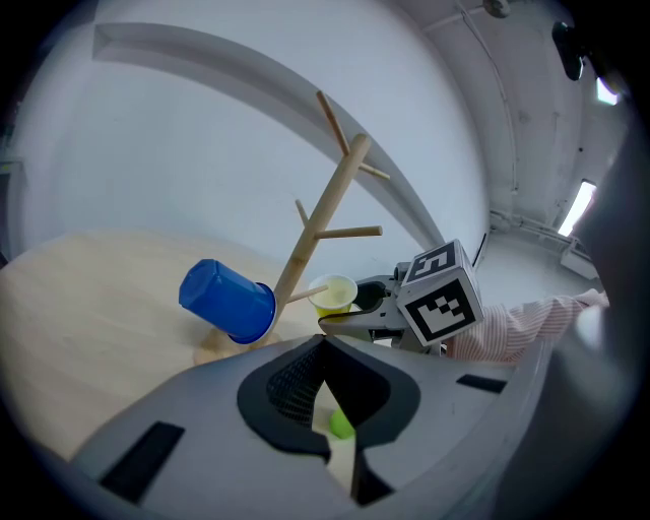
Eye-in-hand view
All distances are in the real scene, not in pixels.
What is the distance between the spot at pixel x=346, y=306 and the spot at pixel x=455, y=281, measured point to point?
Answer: 5.1 in.
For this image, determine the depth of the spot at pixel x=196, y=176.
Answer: 19.0 in.
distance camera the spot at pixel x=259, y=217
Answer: 26.2 in.
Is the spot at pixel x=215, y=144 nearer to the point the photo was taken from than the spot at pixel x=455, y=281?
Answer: No.
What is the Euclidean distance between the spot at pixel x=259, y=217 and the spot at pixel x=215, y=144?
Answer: 14.7 in.
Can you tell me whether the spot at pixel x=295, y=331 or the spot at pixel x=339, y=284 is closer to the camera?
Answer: The spot at pixel x=339, y=284.
